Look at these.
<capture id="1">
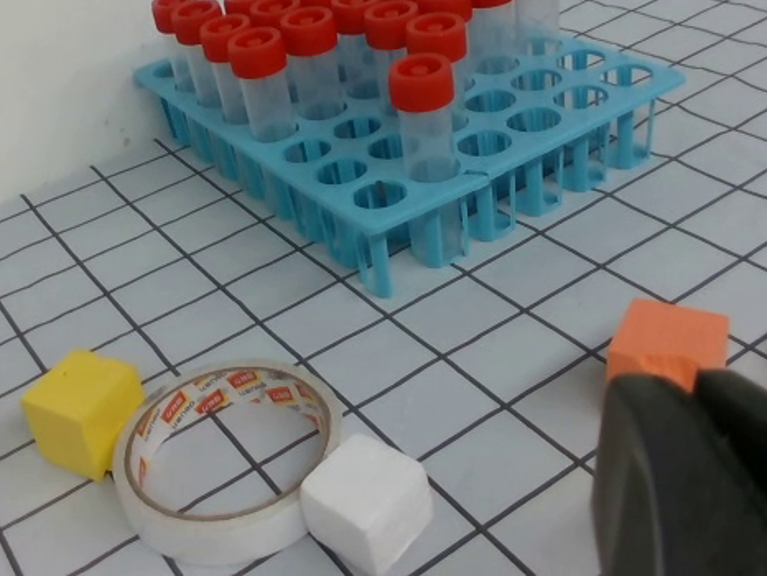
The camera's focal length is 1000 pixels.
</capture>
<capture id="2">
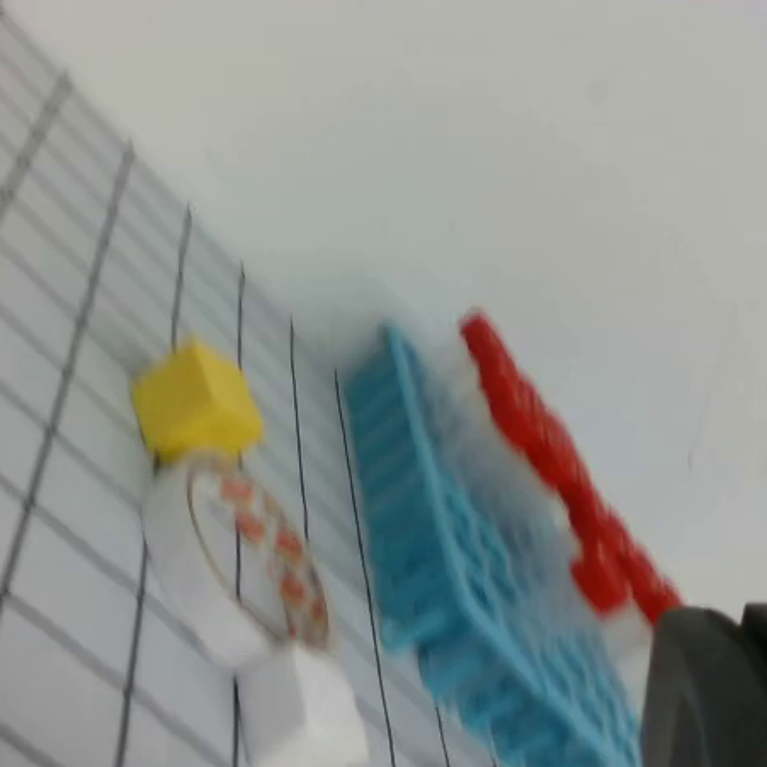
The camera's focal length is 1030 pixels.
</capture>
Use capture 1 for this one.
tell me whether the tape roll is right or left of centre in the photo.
Left
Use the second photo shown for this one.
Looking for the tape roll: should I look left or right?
Left
